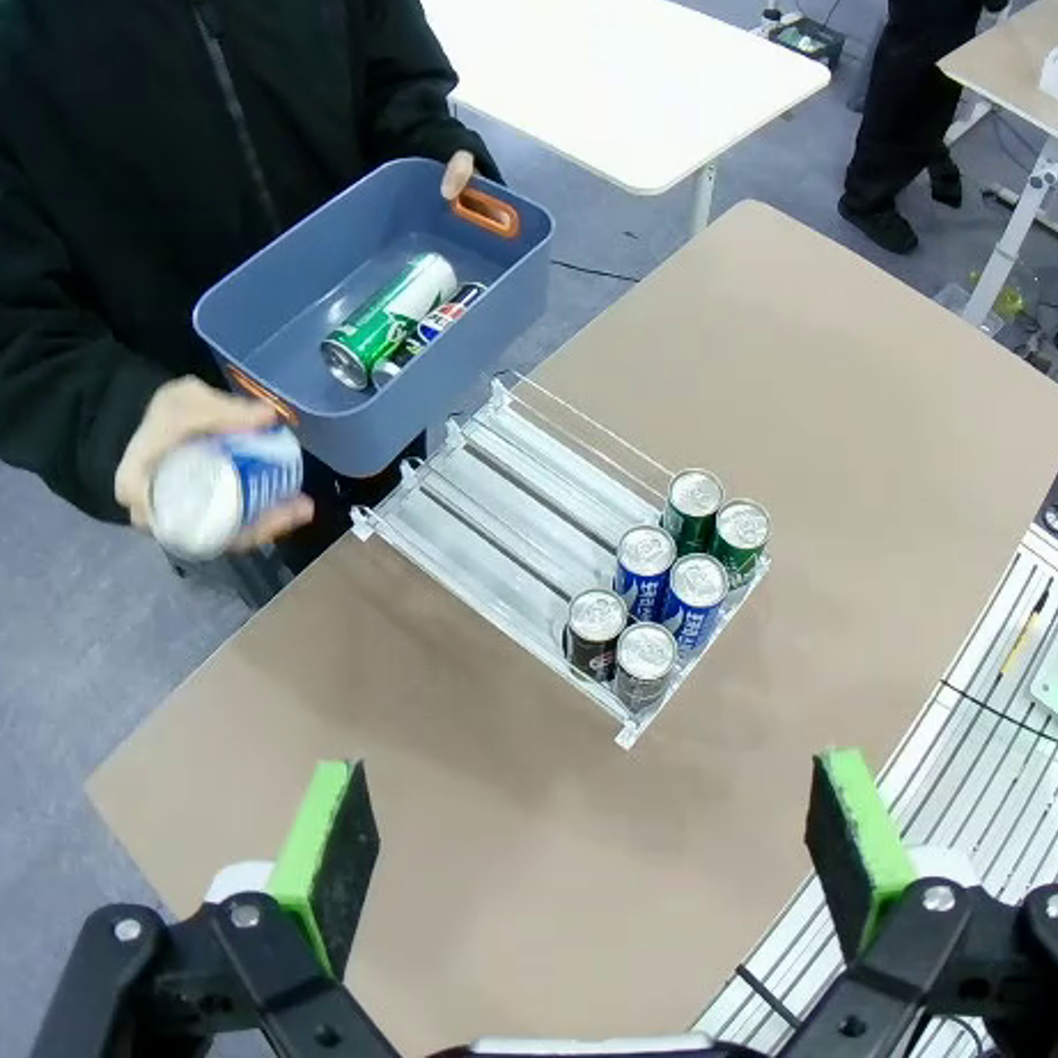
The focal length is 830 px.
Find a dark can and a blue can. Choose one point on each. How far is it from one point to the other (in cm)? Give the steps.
Dark can: pixel (597, 611), depth ~ 71.0 cm
Blue can: pixel (698, 581), depth ~ 70.5 cm
Difference in the image plane ~ 9.1 cm
Depth difference = 71.0 - 70.5 = 0.5 cm
Distance = sqrt(difference in the image plane**2 + depth difference**2) = sqrt(9.1**2 + 0.5**2) = 9.1 cm
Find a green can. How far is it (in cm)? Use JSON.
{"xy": [384, 322], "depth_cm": 64.3}
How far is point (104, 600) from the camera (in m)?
1.757
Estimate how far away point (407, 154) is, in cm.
78.5
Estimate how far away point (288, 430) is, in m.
0.588
